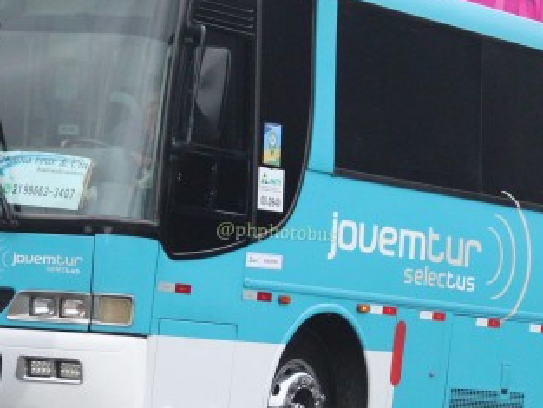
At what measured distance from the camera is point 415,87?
14879 millimetres

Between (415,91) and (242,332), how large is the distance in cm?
271

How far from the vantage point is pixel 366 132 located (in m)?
14.3

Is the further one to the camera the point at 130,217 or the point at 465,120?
the point at 465,120

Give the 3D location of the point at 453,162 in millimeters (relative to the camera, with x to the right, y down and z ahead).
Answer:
(1299, -297, 15194)

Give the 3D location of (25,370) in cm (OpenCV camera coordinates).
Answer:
(-142, 96, 1231)

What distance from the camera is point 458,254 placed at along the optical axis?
1517 cm

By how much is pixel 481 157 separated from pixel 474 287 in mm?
951

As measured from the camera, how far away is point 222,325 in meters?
12.9

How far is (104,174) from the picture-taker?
12383mm

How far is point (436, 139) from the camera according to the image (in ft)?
49.2

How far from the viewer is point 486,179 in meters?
15.5

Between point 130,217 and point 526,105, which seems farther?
point 526,105

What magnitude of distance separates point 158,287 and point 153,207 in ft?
1.53

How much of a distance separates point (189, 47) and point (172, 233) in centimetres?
111

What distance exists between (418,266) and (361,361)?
962 millimetres

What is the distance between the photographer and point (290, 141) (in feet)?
44.3

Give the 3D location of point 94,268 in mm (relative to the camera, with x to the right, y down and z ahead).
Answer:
(-1019, 370, 12275)

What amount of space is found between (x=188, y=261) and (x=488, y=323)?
3.61 m

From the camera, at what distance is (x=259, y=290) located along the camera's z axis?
1317 centimetres

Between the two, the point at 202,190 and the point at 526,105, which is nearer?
the point at 202,190
